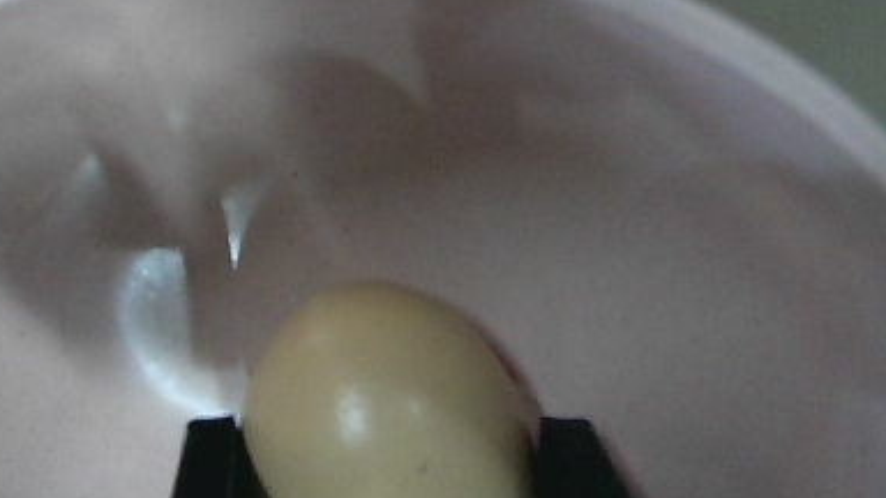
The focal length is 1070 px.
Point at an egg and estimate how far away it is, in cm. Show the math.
Pixel: (386, 423)
Edges: (255, 469), (530, 465)
Apparent size = √((530 - 255)² + (469 - 465)²) = 275 px
True size ≈ 3.8 cm
Distance from the camera = focal length · true size / apparent size = 1070 · 3.8 / 275 = 14.8 cm
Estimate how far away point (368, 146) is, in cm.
15.6
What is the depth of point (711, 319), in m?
0.166
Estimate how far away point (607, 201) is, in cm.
15.7
